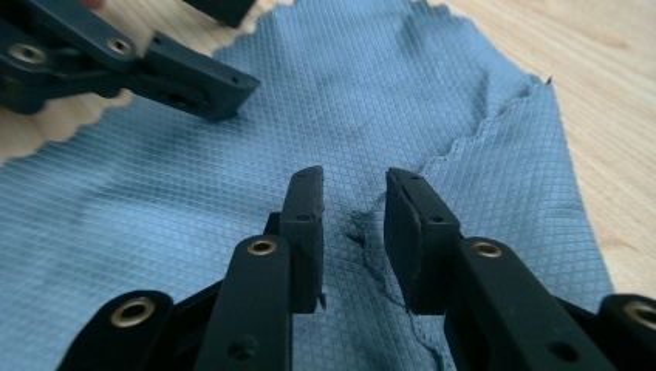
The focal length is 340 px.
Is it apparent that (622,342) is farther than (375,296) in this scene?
No

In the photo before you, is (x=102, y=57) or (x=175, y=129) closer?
(x=102, y=57)

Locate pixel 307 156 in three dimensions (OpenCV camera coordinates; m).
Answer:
(-0.008, -0.011, 0.135)

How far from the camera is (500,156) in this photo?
13.3 centimetres

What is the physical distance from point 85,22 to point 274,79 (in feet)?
0.239

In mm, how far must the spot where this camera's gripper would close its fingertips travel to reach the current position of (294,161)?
35

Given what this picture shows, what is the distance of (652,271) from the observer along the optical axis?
0.384ft

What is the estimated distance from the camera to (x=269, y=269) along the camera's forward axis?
0.204ft

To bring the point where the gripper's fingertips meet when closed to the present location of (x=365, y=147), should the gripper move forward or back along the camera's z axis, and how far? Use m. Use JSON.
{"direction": "forward", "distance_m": 0.025}

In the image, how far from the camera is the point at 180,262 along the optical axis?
0.116 m

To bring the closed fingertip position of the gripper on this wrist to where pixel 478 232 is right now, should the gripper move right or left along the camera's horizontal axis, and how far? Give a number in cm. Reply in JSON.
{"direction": "right", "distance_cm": 3.8}

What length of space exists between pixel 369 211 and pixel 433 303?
4.1 centimetres

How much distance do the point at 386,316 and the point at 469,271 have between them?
36 mm

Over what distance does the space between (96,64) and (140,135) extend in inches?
1.57

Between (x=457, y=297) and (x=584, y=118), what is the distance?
12.6cm

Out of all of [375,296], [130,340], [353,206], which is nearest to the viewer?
[130,340]

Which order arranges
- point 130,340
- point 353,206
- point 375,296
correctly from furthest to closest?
point 353,206 > point 375,296 > point 130,340

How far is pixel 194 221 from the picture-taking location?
0.402 ft

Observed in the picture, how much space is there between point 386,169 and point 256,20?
104mm

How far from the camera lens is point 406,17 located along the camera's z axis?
17.2 centimetres

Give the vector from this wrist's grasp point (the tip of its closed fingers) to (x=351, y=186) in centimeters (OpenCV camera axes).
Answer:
(0.1, -0.6, 1.6)

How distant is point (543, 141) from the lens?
13.6 cm

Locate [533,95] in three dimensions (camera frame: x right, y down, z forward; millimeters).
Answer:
(92, -40, 150)

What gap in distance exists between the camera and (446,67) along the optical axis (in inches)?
6.21

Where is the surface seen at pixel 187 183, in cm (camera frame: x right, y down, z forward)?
(-5.4, -0.1, 12.9)

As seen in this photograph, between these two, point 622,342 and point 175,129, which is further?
point 175,129

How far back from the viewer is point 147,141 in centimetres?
13.7
